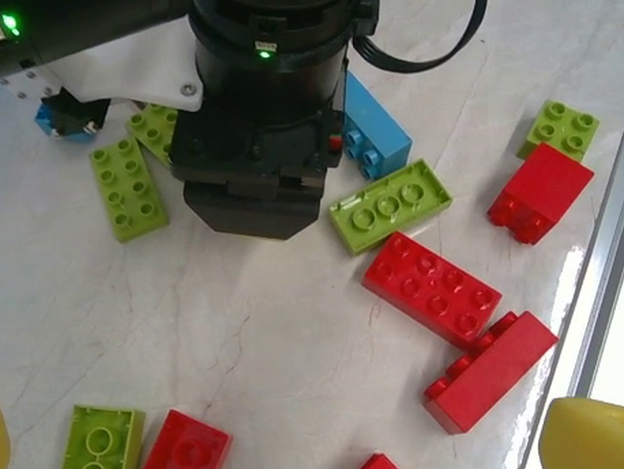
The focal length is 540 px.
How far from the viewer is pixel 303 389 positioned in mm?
281

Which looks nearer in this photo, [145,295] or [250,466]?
[250,466]

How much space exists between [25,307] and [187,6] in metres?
0.235

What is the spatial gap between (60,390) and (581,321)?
11.11 inches

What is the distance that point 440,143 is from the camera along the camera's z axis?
0.335 meters

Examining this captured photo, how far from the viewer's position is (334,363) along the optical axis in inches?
11.27

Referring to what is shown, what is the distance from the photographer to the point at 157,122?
334 mm

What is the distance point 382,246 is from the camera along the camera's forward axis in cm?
31.0

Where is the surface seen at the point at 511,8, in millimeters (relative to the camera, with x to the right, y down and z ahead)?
(136, -155, 373)

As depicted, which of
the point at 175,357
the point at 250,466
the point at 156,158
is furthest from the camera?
the point at 156,158

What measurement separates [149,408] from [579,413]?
23.9cm

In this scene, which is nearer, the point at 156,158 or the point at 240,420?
the point at 240,420

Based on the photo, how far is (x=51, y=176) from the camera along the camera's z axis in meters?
0.331

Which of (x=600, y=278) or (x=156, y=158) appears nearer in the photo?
(x=600, y=278)

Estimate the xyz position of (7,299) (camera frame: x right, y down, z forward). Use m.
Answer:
(-0.179, 0.038, 0.301)

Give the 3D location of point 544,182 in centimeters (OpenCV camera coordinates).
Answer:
(12.1, -2.8, 28.9)

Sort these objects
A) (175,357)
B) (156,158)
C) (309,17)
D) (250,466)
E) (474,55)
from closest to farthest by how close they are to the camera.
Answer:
(309,17) < (250,466) < (175,357) < (156,158) < (474,55)

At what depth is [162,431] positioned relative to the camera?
25.1 cm

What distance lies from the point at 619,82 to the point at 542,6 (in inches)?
2.92

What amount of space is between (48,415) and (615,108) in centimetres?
37.8

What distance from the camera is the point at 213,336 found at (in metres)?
0.292

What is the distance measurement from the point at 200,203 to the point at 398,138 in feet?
0.412

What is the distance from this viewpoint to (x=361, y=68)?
357 millimetres
